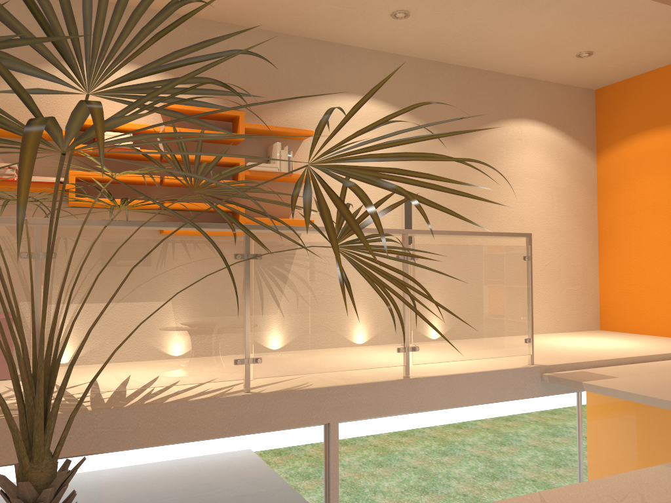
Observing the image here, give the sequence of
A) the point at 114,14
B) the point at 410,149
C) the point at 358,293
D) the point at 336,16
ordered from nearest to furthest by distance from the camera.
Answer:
the point at 114,14
the point at 358,293
the point at 336,16
the point at 410,149

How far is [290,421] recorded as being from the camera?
3137mm

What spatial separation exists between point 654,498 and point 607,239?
4096 millimetres

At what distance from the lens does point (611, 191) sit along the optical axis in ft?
20.0

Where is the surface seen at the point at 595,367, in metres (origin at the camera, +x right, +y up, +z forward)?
(1.85, -0.83, 4.13)

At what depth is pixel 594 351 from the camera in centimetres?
460

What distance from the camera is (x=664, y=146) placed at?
5.58 m

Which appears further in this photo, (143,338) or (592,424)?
(592,424)

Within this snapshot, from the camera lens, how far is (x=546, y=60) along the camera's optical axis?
17.8 ft

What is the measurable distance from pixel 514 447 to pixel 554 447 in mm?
353

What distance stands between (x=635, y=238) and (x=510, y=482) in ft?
10.5

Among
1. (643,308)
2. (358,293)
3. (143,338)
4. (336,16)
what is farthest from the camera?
(643,308)

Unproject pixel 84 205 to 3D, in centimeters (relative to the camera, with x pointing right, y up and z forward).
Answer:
(-172, 31, 399)

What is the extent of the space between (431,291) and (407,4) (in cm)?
217

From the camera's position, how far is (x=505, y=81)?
577cm

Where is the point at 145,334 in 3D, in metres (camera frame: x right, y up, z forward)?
(-0.94, -0.41, 2.86)

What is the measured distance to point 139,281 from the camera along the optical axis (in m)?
2.86

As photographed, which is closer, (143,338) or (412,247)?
(143,338)

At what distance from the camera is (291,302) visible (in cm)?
320

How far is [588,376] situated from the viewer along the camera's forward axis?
3.78 meters

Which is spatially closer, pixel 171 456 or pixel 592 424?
pixel 171 456

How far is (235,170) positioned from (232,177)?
154cm

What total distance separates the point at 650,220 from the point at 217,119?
4240 mm
